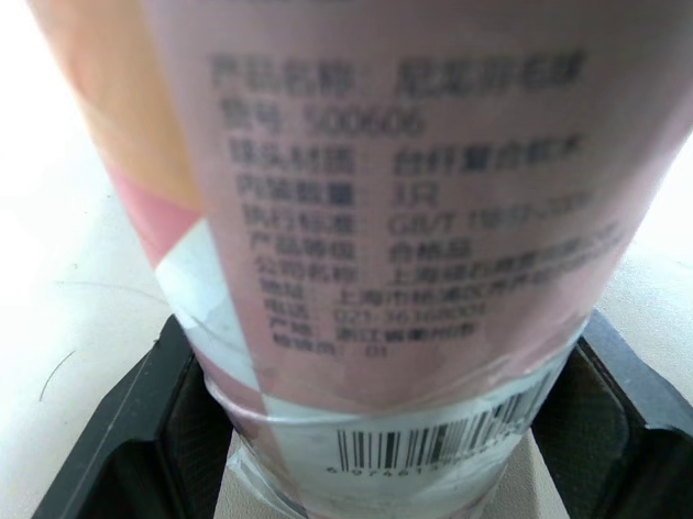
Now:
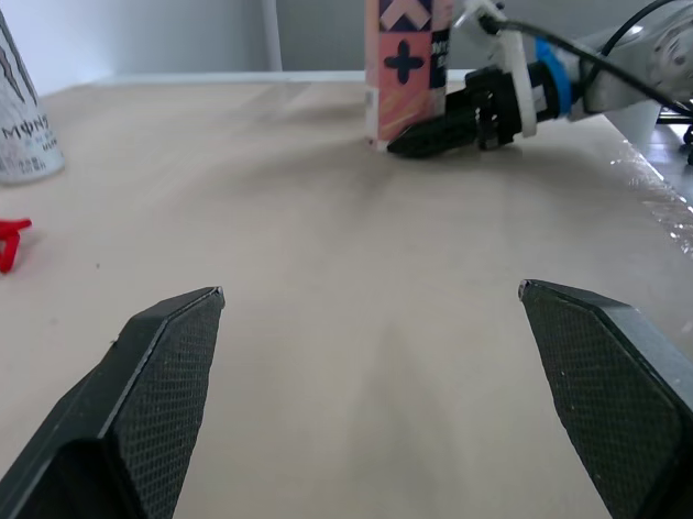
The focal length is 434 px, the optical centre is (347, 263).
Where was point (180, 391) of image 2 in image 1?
on the gripper
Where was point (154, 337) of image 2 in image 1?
on the gripper
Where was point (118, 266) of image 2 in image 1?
out of view
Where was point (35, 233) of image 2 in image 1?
out of view
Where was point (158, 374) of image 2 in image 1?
on the gripper
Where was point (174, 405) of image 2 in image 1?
on the gripper
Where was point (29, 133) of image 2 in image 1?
out of view
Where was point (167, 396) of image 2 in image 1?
on the gripper
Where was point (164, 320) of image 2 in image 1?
on the gripper
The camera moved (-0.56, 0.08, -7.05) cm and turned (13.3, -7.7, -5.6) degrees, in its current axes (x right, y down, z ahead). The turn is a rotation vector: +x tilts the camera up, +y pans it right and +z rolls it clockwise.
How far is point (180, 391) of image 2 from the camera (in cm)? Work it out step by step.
In image 1: it moves with the camera, so can't triangulate
Depth ~ 7.5 cm
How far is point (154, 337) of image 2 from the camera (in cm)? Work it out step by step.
In image 1: it moves with the camera, so can't triangulate
Depth ~ 7.0 cm
